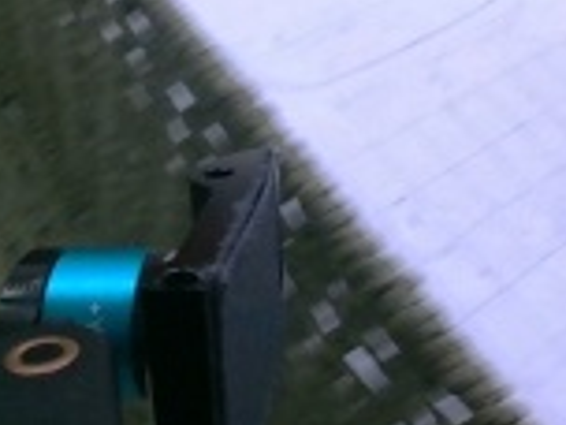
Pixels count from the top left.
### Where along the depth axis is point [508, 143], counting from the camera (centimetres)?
The camera is 31.0 centimetres from point [508, 143].

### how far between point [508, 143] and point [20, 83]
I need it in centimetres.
~17.7 centimetres

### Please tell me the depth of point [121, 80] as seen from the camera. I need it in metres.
Around 0.185 metres.

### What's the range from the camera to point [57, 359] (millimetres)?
The camera is 72 millimetres from point [57, 359].

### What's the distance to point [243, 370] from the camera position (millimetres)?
Its depth is about 83 millimetres.

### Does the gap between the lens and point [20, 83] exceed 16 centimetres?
Yes

